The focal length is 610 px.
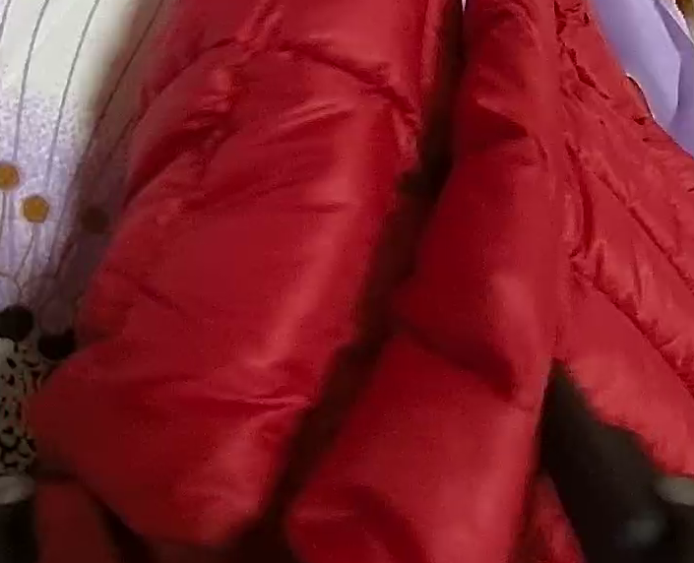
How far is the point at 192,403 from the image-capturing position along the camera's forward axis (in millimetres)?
75

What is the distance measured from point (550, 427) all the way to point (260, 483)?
0.04 meters

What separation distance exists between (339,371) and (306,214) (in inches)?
0.89

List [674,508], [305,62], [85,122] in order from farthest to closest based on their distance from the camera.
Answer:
[85,122], [305,62], [674,508]

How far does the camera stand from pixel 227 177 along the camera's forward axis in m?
0.09

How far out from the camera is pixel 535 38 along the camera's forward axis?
4.21 inches

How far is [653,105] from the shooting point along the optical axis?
1.735ft

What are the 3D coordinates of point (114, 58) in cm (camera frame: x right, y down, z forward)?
(-5.4, -5.1, 12.6)

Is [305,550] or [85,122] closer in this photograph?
[305,550]

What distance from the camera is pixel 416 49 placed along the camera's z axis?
0.10 meters

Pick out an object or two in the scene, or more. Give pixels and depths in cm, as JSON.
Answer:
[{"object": "jacket", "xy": [333, 259], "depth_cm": 8.5}]

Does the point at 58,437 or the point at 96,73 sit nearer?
the point at 58,437

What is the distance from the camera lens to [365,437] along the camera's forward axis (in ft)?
0.26

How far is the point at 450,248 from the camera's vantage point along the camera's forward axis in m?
0.09

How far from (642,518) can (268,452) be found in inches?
1.93

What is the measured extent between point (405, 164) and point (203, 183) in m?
0.03

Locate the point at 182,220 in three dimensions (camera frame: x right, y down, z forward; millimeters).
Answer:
(-24, -9, 86)

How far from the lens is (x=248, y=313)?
79 millimetres
